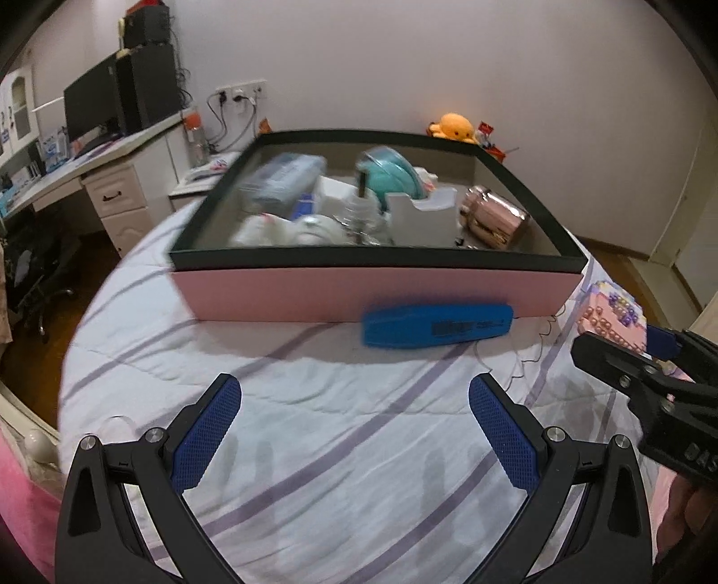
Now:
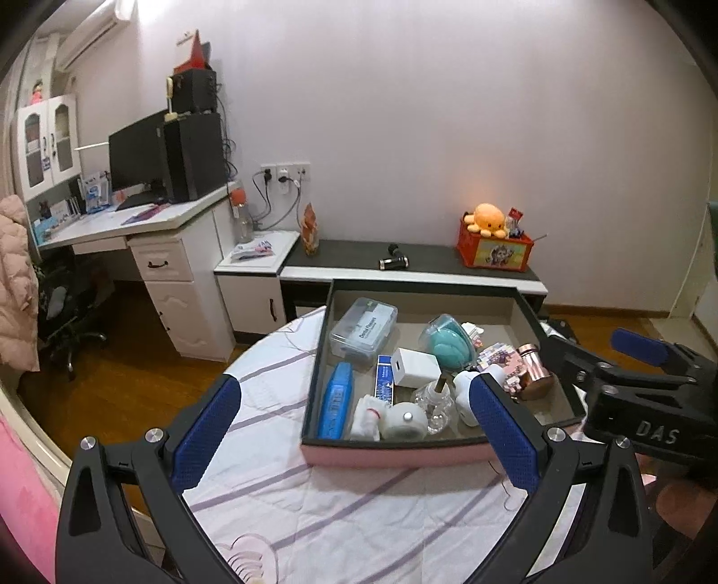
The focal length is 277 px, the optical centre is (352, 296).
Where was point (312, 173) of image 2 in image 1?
[268, 90]
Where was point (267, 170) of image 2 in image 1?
[222, 92]
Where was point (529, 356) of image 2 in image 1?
[493, 193]
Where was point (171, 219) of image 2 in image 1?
[122, 146]
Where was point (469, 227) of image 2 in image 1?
[435, 135]
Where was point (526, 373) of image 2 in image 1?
[493, 213]
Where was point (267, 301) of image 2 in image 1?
hidden
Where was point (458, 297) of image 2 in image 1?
[404, 148]
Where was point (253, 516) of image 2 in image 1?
[125, 390]
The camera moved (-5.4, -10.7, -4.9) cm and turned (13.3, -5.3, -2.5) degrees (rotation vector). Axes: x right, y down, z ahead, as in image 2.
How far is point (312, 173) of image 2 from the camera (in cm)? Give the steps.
In image 1: (268, 90)
Lens distortion: too large to triangulate
Depth by eye: about 119.6 cm
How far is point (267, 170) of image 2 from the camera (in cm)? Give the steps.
In image 1: (222, 92)
Lens distortion: too large to triangulate
Depth by eye: about 118.5 cm
